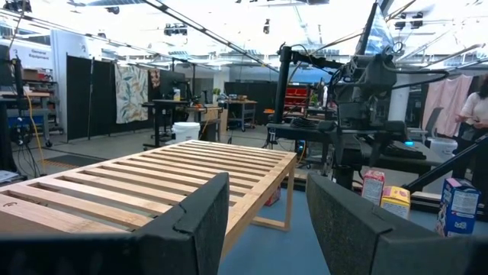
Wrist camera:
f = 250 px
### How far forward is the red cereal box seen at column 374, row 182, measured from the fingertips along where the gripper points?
about 9.5 inches

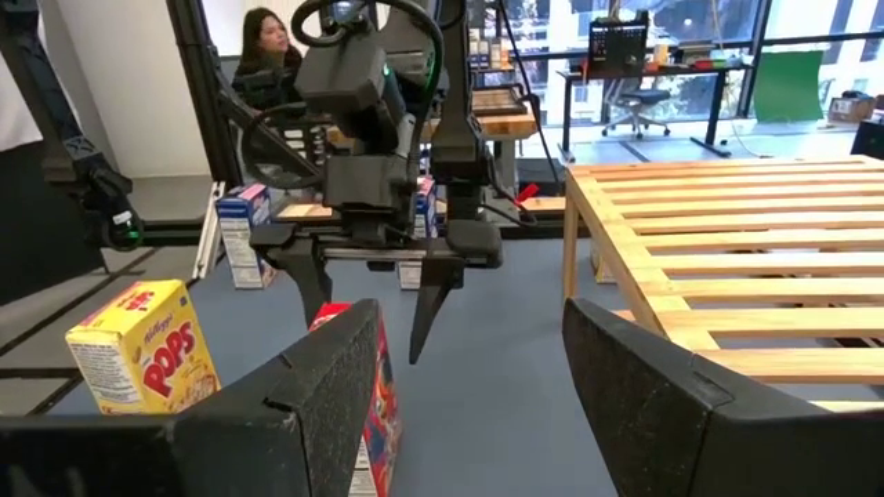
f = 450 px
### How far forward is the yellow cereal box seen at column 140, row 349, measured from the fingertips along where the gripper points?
about 6.3 inches

